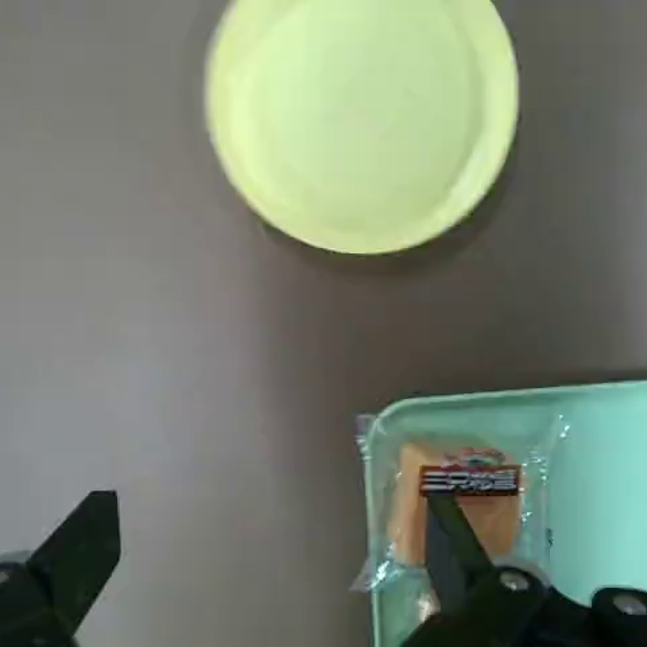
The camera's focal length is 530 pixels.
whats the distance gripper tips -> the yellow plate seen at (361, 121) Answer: ~25.5 cm
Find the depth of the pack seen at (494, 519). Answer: ~31.4 cm
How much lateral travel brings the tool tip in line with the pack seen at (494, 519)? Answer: Right by 12.1 cm
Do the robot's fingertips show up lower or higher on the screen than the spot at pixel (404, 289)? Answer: Lower
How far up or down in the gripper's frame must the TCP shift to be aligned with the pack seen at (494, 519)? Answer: Down by 8.3 cm
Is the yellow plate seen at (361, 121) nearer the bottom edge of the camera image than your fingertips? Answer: No
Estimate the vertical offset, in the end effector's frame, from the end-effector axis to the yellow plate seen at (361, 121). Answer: Up by 15.9 cm
